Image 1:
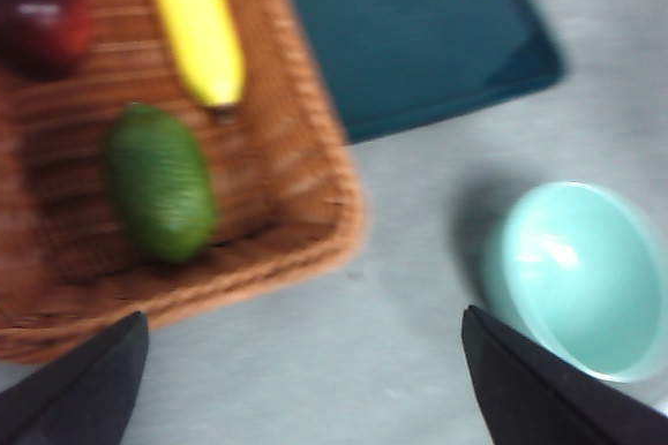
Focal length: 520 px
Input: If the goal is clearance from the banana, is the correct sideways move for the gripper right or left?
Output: right
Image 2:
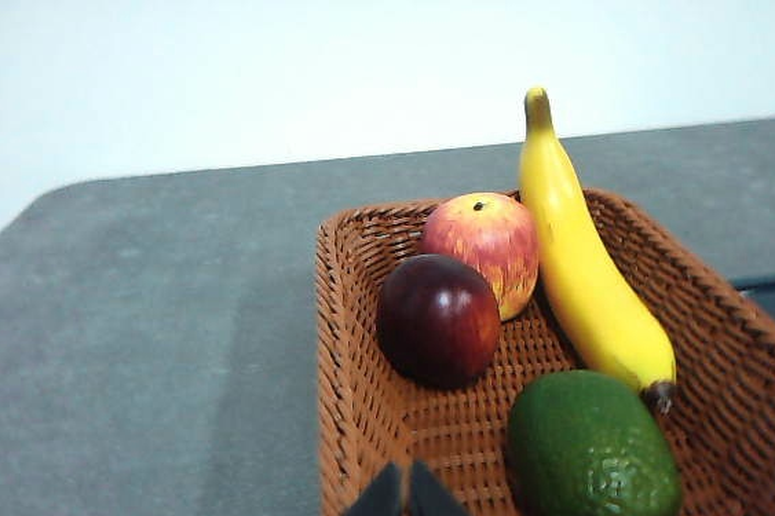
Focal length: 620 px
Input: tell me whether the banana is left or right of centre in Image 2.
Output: right
